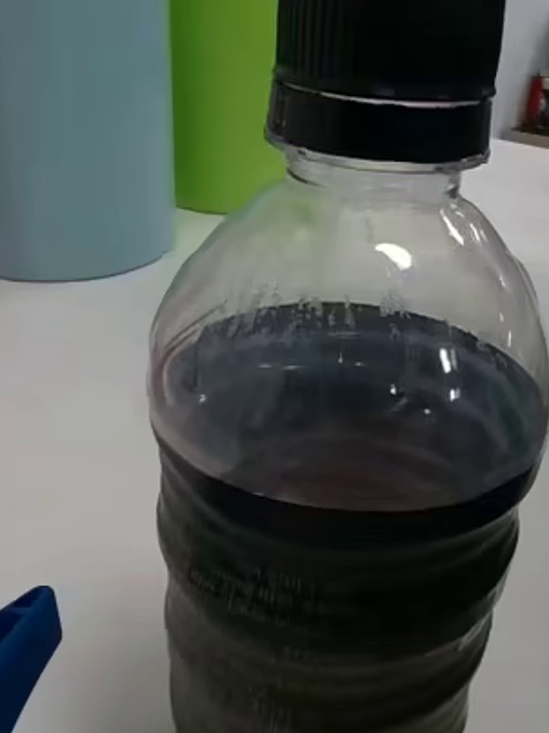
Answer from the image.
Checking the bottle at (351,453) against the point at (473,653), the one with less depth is the bottle at (351,453).
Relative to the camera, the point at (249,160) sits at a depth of 21.9 in.
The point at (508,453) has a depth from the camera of 4.0 in.
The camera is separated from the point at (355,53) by 3.4 in.
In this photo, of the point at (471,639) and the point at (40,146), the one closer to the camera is the point at (471,639).
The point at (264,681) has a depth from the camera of 4.7 in.
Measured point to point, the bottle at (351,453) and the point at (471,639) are 2.1 in apart.
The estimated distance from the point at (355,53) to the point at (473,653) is 4.1 in.
